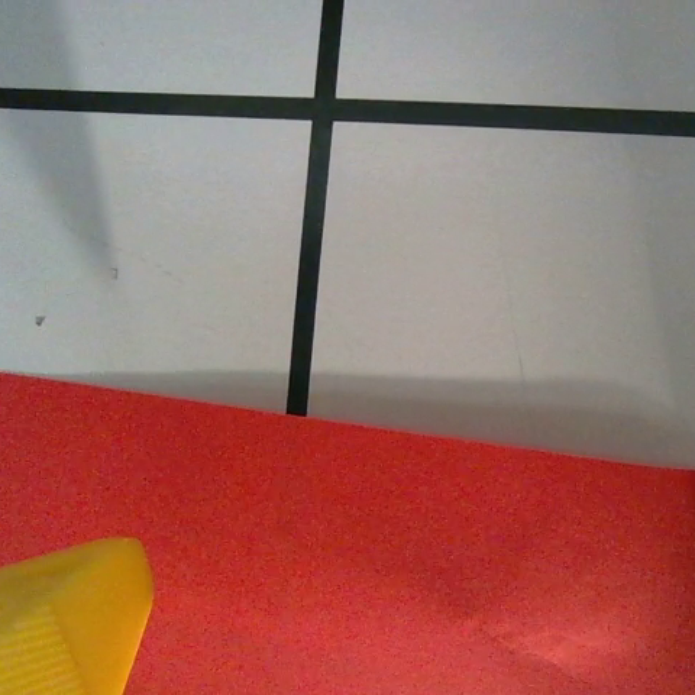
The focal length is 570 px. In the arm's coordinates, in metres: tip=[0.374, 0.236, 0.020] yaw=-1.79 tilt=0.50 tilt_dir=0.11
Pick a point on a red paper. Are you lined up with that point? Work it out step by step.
Red paper: pixel (330, 558)
Where the gripper would land: (432, 549)
Gap right in the image ≈ -0.019 m
Gap up in the image ≈ -0.002 m
Image right, in the arm's axes = (cos(yaw), sin(yaw)) = (cos(-1.79), sin(-1.79)) = (-0.217, -0.976)
Image up, in the arm's axes = (-sin(yaw), cos(yaw)) = (0.976, -0.217)
Move = gap right * image right + gap up * image up = -0.019 * (-0.217, -0.976) + (-0.002) * (0.976, -0.217) = (0.002, 0.019) m
Target = tip + move = (0.374, 0.236) + (0.002, 0.019) = (0.376, 0.255) m
Distance to move = sqrt(0.002^2 + 0.019^2) = 0.019 m
Lined up (within 0.02 m)? 0.019 < 0.02, so yes
